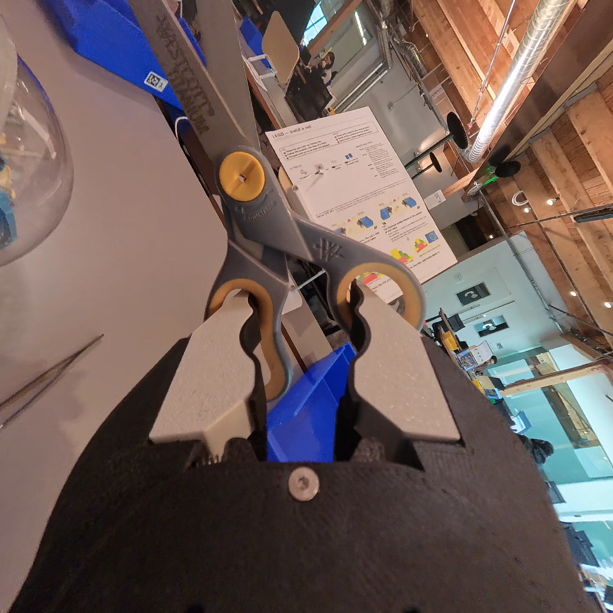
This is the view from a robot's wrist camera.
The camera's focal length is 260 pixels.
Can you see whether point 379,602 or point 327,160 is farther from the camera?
Point 327,160

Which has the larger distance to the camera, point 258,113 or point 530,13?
Point 530,13

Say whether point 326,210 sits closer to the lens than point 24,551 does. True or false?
False

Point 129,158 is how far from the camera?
0.440 m

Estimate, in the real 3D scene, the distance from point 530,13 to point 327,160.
4.834 m

